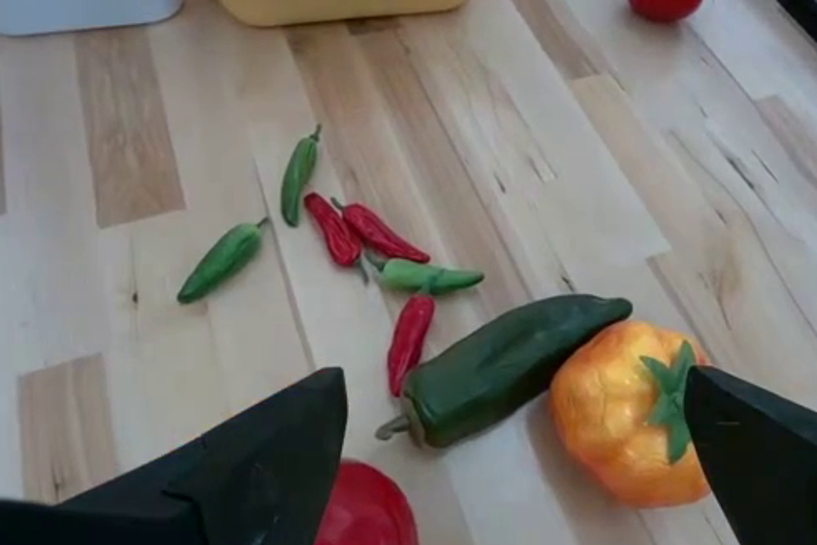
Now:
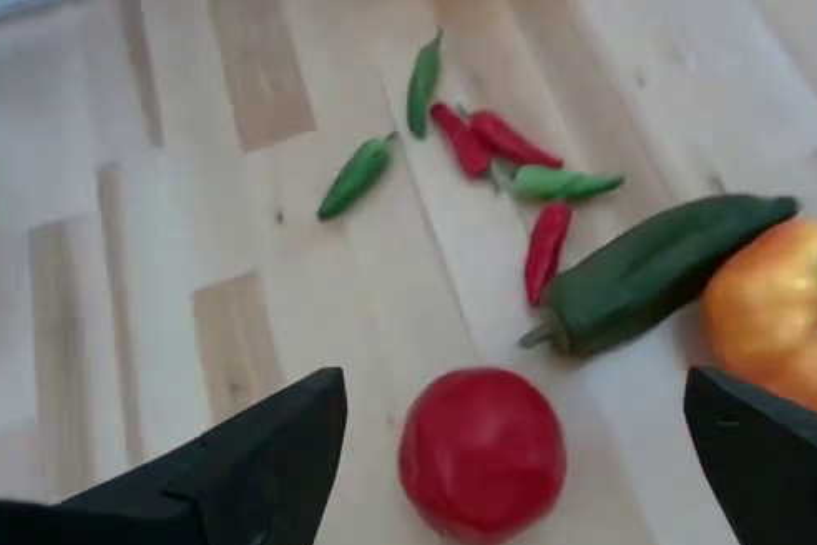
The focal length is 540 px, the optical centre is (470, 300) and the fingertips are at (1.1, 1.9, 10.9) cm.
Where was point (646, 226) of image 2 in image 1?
[502, 321]
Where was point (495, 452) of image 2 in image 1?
out of view
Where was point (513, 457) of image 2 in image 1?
out of view
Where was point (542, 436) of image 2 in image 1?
[393, 529]
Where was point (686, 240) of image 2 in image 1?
[537, 335]
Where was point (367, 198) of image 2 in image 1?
[233, 282]
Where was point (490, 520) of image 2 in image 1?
out of view
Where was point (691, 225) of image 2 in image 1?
[541, 321]
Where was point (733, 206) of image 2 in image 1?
[576, 306]
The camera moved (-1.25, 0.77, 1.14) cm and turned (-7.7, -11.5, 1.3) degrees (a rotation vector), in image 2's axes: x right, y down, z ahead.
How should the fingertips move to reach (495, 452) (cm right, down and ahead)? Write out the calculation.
Same point in image 1: out of view, so can't triangulate
Estimated depth ≈ 19.1 cm
Right of the camera = (x - centre x) · depth / focal length = (495 - 470) · 19.1 / 540 = 0.9 cm
Down from the camera = (y - centre y) · depth / focal length = (452 - 300) · 19.1 / 540 = 5.4 cm
From the fingertips = (right, down, depth) - fingertips = (0.9, 5.4, 19.1) - (1.1, 1.9, 10.9) = (-0.2, 3.5, 8.2) cm
Is that point where the fingertips would close? no
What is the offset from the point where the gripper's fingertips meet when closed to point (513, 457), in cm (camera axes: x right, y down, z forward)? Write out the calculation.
Same point in image 1: out of view, so can't triangulate
Estimated depth ≈ 19.2 cm
Right of the camera = (x - centre x) · depth / focal length = (513 - 470) · 19.2 / 540 = 1.5 cm
Down from the camera = (y - centre y) · depth / focal length = (457 - 300) · 19.2 / 540 = 5.6 cm
From the fingertips = (right, down, depth) - fingertips = (1.5, 5.6, 19.2) - (1.1, 1.9, 10.9) = (0.4, 3.7, 8.3) cm
Is that point where the fingertips would close? no
